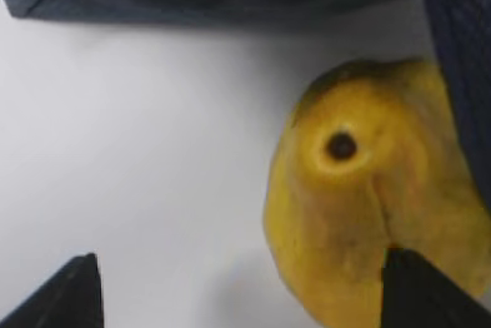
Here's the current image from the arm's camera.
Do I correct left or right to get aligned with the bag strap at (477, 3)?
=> right
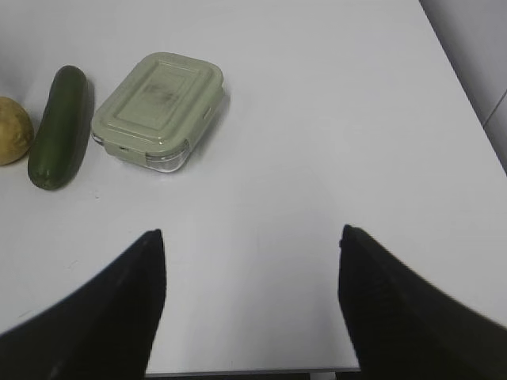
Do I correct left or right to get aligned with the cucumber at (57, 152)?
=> left
